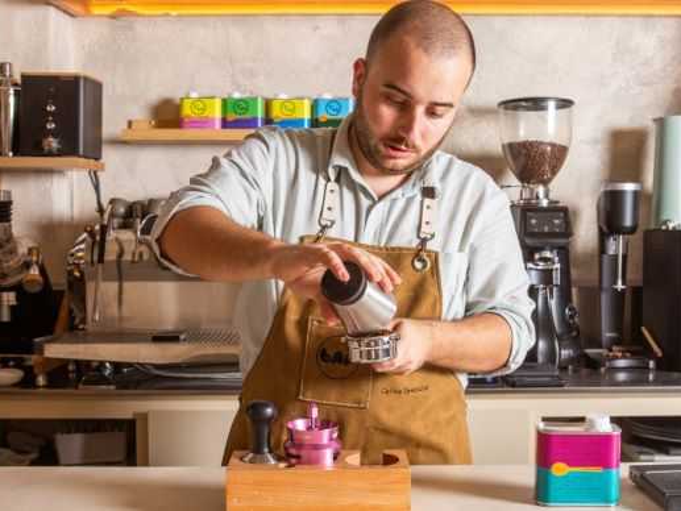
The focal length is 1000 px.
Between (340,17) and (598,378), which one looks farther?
(340,17)

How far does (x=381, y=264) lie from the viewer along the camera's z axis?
4.60ft

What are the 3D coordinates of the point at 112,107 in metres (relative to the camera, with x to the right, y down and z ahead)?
(-0.70, -0.46, 3.12)

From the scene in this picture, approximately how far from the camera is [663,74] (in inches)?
122

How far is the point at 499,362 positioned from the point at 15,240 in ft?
5.05

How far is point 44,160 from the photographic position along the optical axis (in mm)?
2835

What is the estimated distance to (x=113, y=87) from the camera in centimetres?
312

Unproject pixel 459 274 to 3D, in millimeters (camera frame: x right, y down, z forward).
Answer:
(226, 36, 1901)

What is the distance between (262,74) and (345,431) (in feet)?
5.28

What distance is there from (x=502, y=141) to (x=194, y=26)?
39.9 inches

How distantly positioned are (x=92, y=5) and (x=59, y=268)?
0.80 meters

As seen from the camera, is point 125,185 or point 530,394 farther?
point 125,185

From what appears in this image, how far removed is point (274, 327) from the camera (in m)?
1.82

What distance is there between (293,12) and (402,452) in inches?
77.7

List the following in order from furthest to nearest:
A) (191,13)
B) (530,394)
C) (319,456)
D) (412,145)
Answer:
1. (191,13)
2. (530,394)
3. (412,145)
4. (319,456)

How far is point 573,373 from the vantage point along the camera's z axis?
2.68 m

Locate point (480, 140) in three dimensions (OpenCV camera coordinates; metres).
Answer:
(0.44, -0.36, 3.12)

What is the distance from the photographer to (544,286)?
9.04 ft

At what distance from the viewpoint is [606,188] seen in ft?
9.31

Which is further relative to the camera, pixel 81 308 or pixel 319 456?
pixel 81 308

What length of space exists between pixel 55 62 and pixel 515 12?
4.60 feet

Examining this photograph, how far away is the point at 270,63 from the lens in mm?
3103

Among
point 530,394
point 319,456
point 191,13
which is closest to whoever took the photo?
point 319,456
